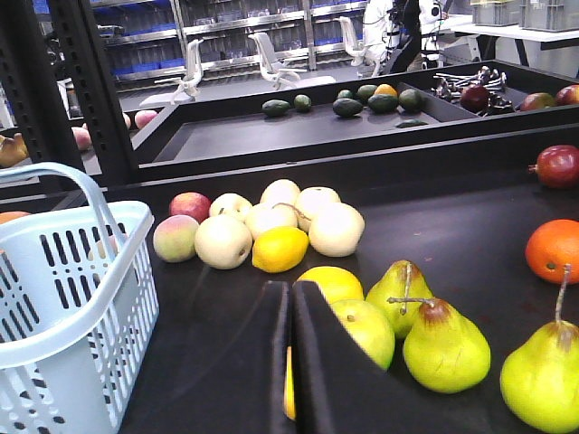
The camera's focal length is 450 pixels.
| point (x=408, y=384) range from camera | 43 cm |
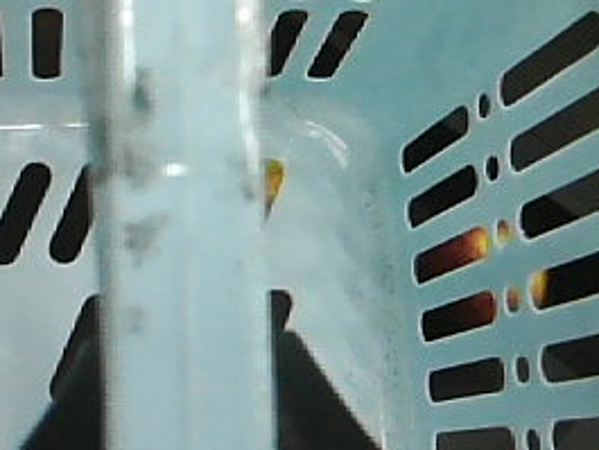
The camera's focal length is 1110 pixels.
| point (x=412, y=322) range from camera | 32 cm |
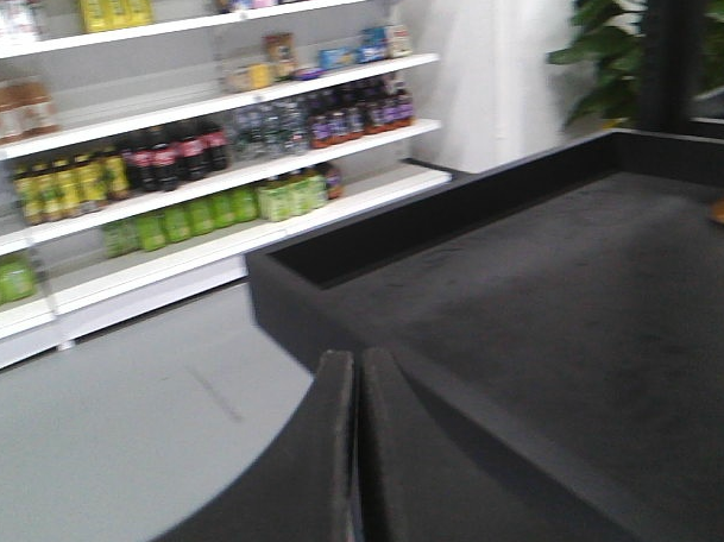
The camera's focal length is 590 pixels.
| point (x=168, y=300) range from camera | 229 cm |
